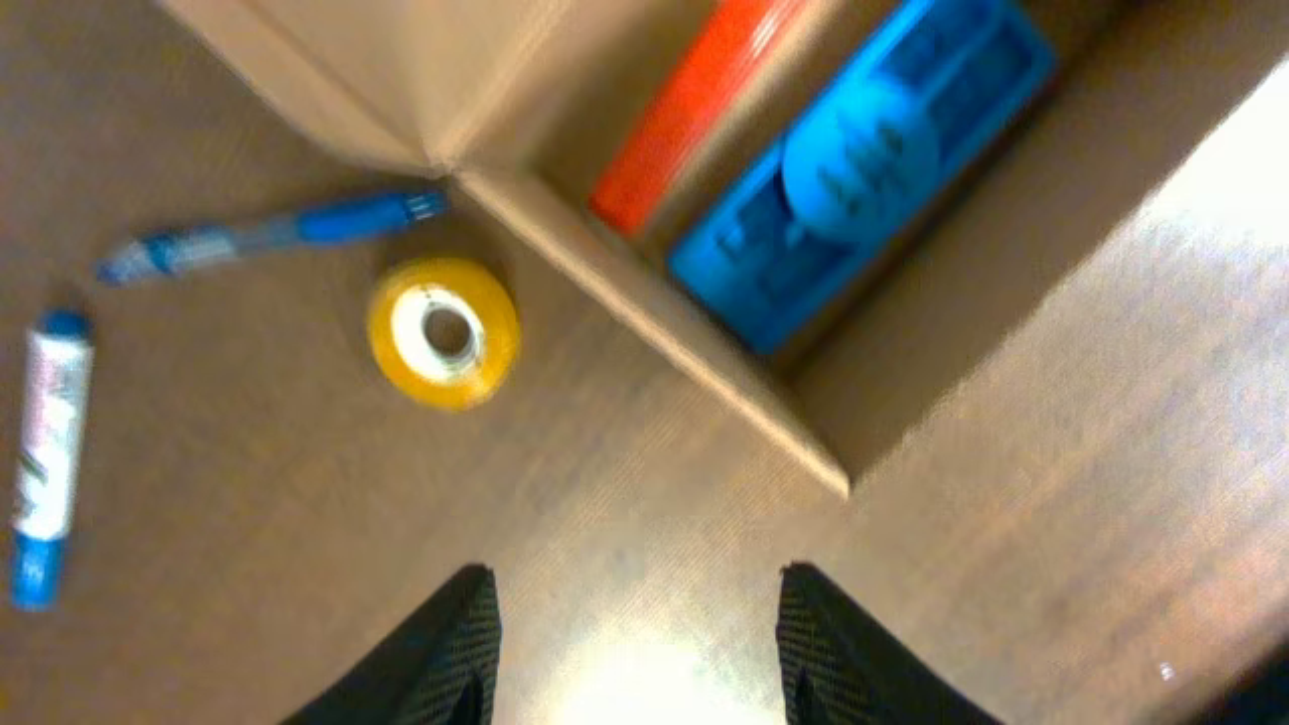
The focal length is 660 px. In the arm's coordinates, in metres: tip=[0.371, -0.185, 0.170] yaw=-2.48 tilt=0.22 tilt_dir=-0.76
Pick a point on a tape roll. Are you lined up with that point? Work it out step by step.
Tape roll: at (440, 315)
Going straight down, the gripper lands at: (657, 341)
Offset right in the image: about -0.089 m
Offset up in the image: about 0.011 m
Image right, in the arm's axes = (cos(yaw), sin(yaw)) = (cos(-2.48), sin(-2.48)) = (-0.789, -0.614)
Image up, in the arm's axes = (-sin(yaw), cos(yaw)) = (0.614, -0.789)
Move = offset right * image right + offset up * image up = -0.089 * (-0.789, -0.614) + 0.011 * (0.614, -0.789) = (0.077, 0.046) m
Goal = tip + move = (0.371, -0.185) + (0.077, 0.046) = (0.448, -0.139) m
Distance to move = sqrt(0.077^2 + 0.046^2) = 0.090 m
Lined up (within 0.02 m)? 0.090 >= 0.02, so no
